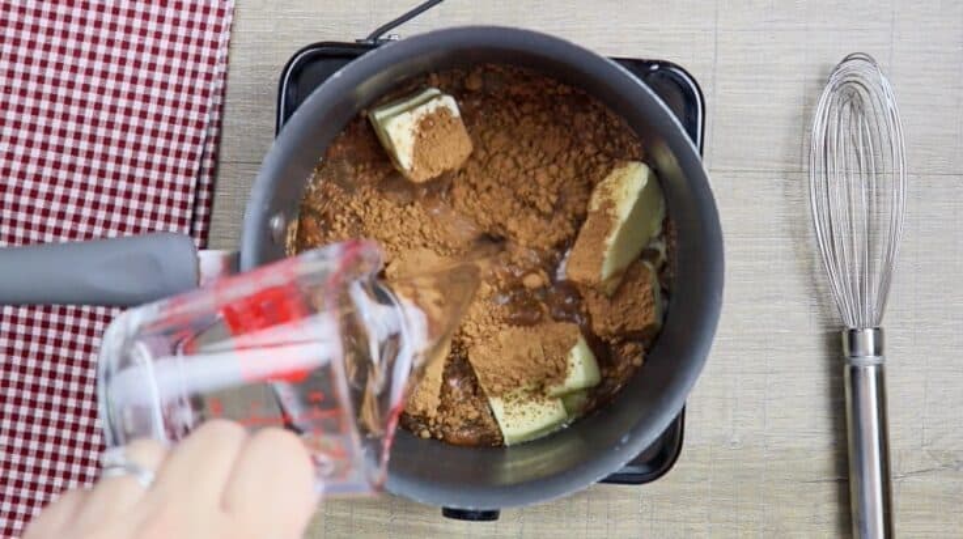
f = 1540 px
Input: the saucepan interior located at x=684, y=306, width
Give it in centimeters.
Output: My estimate is 19.0 centimeters.
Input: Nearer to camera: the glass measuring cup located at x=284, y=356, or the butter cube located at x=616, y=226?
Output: The glass measuring cup, I think.
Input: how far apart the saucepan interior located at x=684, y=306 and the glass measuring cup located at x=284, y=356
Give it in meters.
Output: approx 0.178 meters
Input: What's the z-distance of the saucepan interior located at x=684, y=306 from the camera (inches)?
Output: 24.8 inches, roughly.
